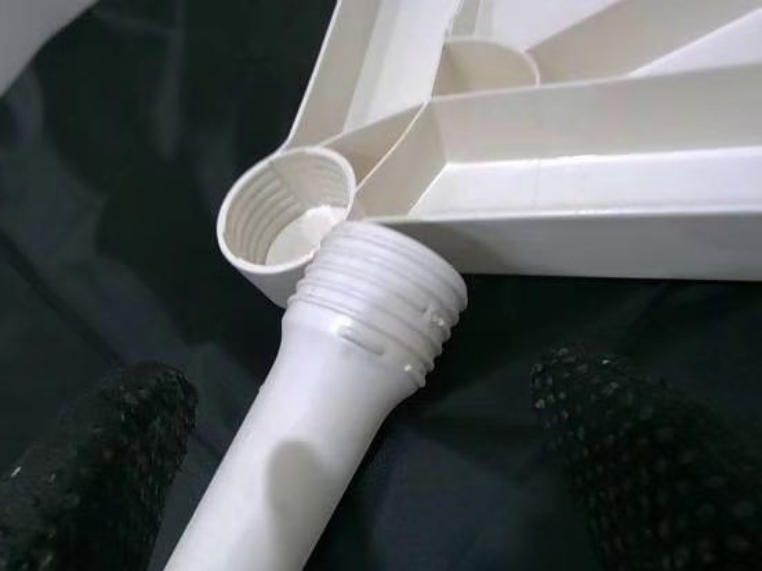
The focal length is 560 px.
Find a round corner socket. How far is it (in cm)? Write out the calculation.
Location: (290, 199)
Edges: (240, 272), (327, 149)
Size in the image = √((327 - 240)² + (272 - 149)²) = 151 px
Actual size ≈ 6.5 cm
Depth = focal length × actual size / size in the image = 560 × 6.5 / 151 = 24.1 cm
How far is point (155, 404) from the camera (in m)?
0.09
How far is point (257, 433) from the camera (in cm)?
18.3
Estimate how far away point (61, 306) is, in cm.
31.1
